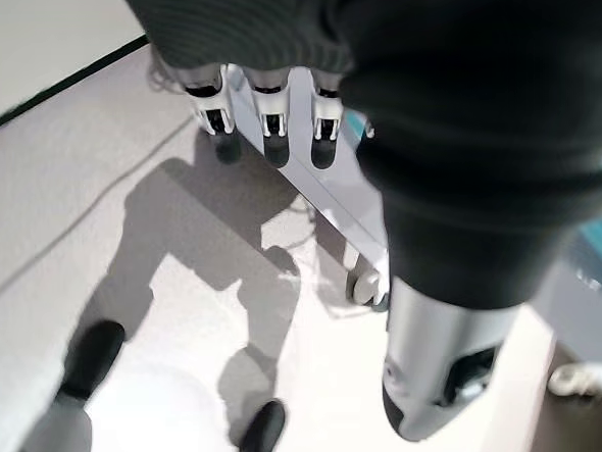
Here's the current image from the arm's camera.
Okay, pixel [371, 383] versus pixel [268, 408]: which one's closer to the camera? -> Pixel [268, 408]
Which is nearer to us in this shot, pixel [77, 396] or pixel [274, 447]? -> Pixel [77, 396]
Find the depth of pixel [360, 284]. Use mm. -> 785 millimeters
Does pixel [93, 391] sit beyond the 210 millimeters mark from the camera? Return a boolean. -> True
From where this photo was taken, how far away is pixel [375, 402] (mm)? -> 779 millimeters
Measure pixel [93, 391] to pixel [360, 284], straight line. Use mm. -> 590 millimeters
